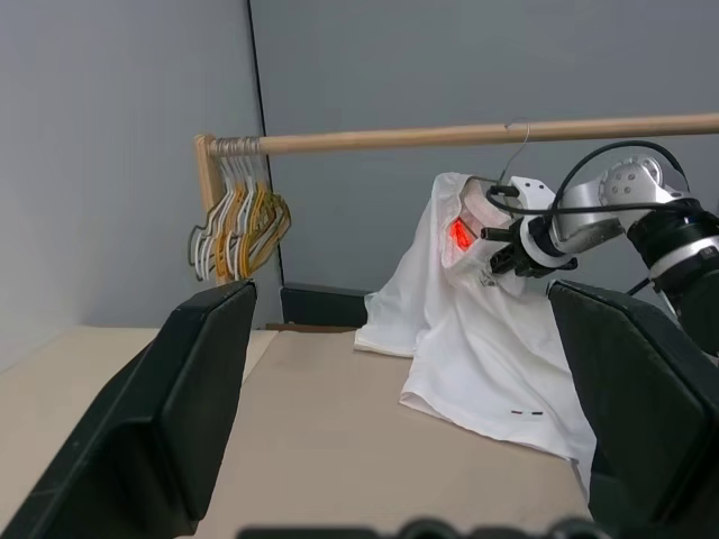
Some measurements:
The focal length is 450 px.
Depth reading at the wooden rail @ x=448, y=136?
The wooden rail @ x=448, y=136 is at a depth of 57.8 centimeters.

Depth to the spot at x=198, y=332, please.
The spot at x=198, y=332 sits 7.2 centimeters from the camera.

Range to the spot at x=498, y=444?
The spot at x=498, y=444 sits 46.6 centimeters from the camera.

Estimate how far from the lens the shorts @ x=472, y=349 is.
The shorts @ x=472, y=349 has a depth from the camera of 61.7 centimeters.

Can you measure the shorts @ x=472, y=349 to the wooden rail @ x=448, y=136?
Measured point to point, the shorts @ x=472, y=349 and the wooden rail @ x=448, y=136 are 29.3 centimeters apart.

